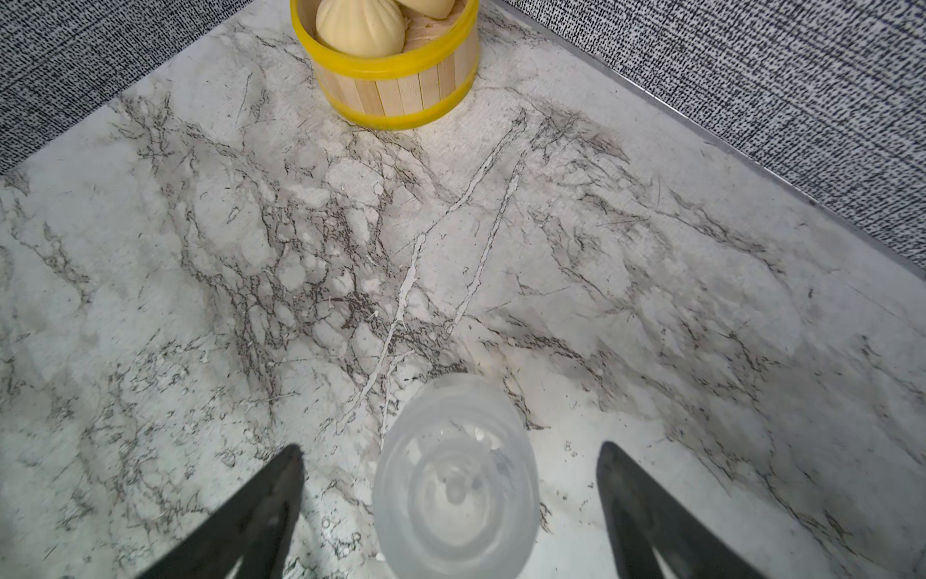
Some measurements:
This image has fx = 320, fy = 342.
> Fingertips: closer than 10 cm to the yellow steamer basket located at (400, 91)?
Nope.
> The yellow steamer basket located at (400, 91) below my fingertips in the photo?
Nope.
